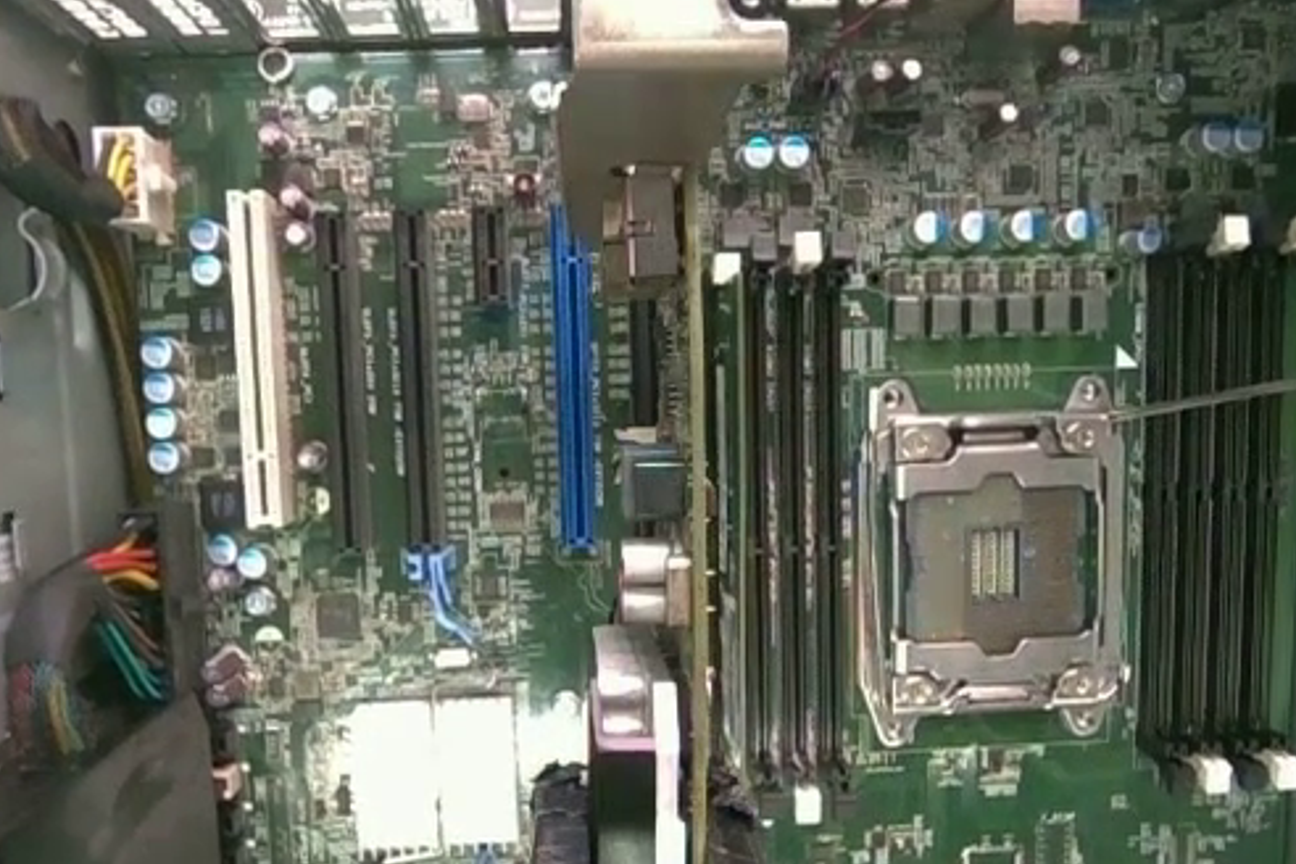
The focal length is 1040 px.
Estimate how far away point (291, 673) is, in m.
0.29
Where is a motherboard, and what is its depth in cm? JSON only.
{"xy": [989, 233], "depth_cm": 28.1}
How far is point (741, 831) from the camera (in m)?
0.14
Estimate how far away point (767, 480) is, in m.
0.28
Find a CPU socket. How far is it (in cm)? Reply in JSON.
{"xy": [989, 512], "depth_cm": 28.7}
